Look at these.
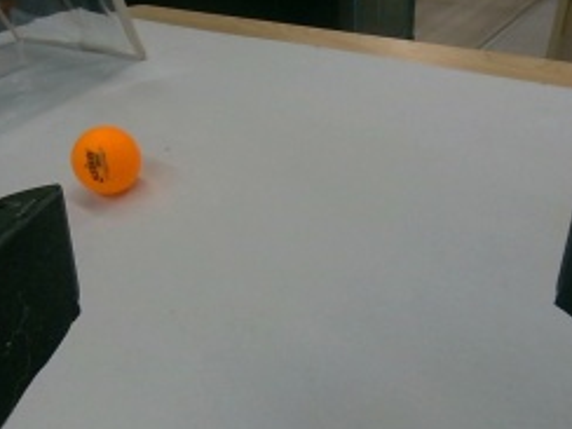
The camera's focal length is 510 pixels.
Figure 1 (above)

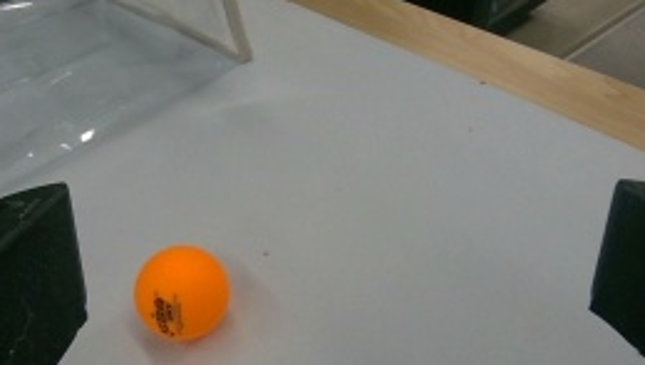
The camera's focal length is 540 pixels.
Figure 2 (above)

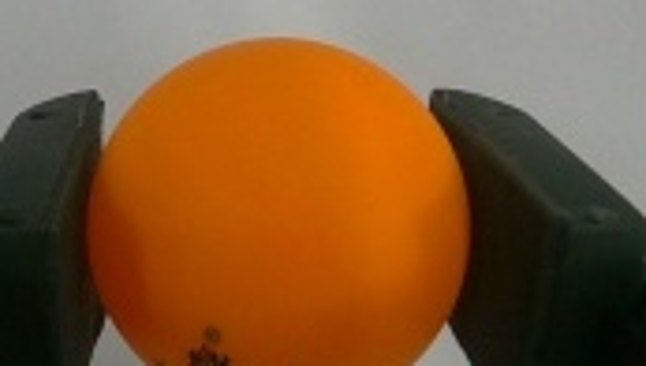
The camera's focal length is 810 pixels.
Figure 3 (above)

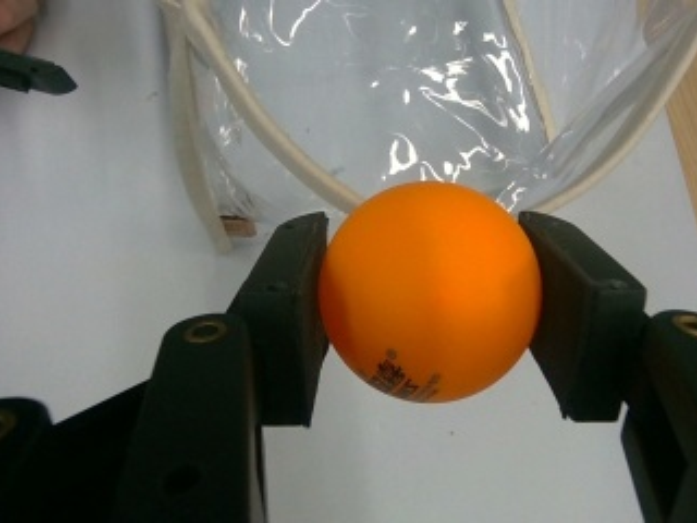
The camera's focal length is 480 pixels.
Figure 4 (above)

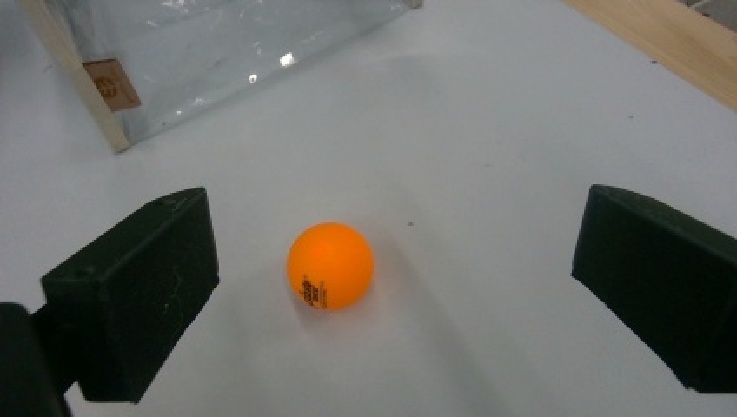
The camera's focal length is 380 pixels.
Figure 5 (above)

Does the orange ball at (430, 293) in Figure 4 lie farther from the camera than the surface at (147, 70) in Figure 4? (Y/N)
N.

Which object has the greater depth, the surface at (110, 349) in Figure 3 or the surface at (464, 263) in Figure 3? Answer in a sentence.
As for the surface at (110, 349) in Figure 3 and the surface at (464, 263) in Figure 3, the farther away is the surface at (110, 349) in Figure 3.

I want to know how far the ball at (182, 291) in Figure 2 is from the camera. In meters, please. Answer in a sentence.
The scene depth at the ball at (182, 291) in Figure 2 is 0.21 meters.

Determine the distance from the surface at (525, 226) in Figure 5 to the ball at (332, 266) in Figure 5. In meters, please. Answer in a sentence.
The ball at (332, 266) in Figure 5 lies at a distance from the surface at (525, 226) in Figure 5 of about 0.11 meters.

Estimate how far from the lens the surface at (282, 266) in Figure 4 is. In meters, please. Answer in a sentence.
The surface at (282, 266) in Figure 4 is at a depth of 0.09 meters.

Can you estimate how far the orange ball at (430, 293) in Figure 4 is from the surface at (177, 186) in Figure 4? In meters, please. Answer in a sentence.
The 3D distance between the surface at (177, 186) in Figure 4 and the orange ball at (430, 293) in Figure 4 comes to 0.29 meters.

